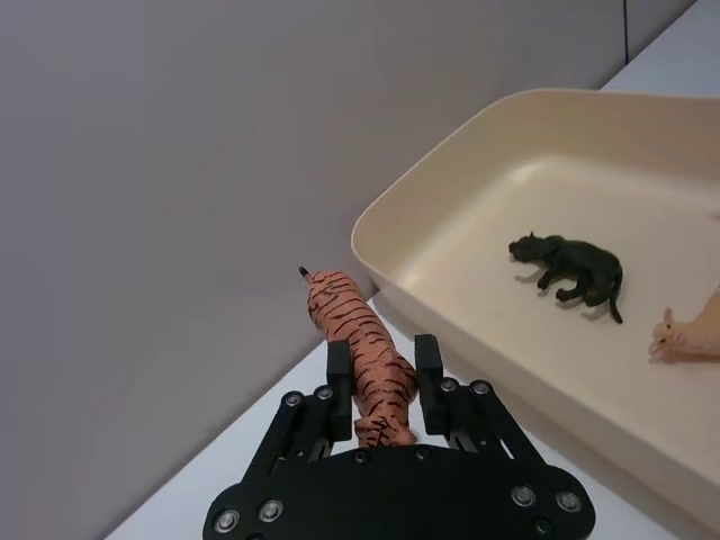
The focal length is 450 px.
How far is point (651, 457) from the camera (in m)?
0.194
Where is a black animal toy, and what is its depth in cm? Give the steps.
Location: (596, 269)
Opposite edges: (508, 247), (619, 288)
Size in the image = sqrt((619 - 508)**2 + (288 - 247)**2) = 118 px
Real size ~ 8.9 cm
Depth = focal length * real size / size in the image = 450 * 8.9 / 118 = 33.9 cm
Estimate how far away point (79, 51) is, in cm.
23.7
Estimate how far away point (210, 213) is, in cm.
30.9
